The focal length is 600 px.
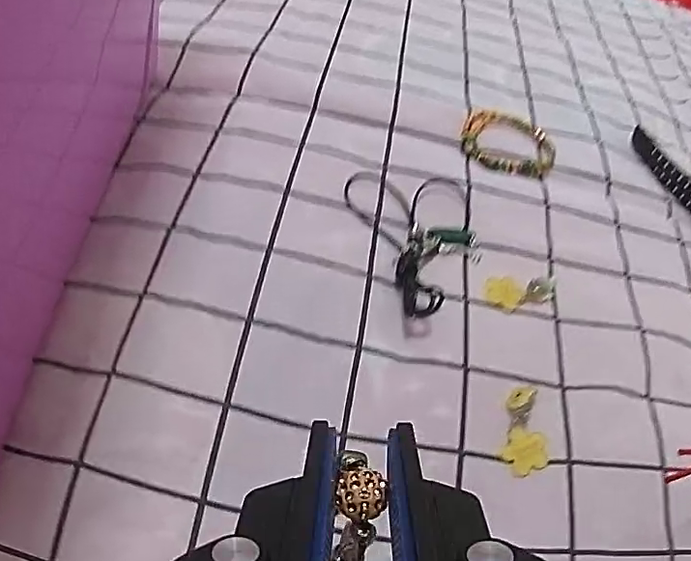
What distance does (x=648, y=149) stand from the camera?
0.369m

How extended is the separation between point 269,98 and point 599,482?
0.898 ft

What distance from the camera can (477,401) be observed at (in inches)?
9.58

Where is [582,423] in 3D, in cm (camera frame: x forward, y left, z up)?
(24.2, -10.4, -6.3)

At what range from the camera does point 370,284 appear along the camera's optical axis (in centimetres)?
27.2

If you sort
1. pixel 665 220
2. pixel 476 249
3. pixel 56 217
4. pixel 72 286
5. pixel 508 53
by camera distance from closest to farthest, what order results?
pixel 56 217, pixel 72 286, pixel 476 249, pixel 665 220, pixel 508 53

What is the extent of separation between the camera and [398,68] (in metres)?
0.385

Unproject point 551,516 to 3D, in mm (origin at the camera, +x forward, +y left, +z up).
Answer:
(214, -82, -94)

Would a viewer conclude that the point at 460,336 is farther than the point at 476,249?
No

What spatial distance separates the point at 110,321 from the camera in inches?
9.25

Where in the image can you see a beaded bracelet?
(362, 493)

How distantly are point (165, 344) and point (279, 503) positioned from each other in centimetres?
15.4

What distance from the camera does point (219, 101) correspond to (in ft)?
1.098

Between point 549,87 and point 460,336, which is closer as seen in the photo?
point 460,336

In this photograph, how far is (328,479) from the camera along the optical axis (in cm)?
10.0

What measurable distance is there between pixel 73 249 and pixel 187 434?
0.102m

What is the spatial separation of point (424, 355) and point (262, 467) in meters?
0.086

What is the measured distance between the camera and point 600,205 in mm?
335
